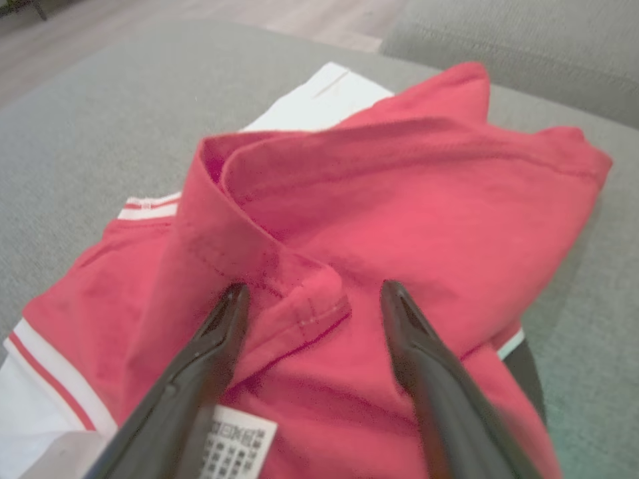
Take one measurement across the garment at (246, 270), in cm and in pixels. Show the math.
Actual size ~ 21.4 cm
Endpoints: (70, 270), (554, 270)
Size in the image = 554 - 70 = 484 px
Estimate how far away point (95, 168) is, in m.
0.223
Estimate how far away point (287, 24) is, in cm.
115.4
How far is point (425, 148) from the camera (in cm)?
13.0
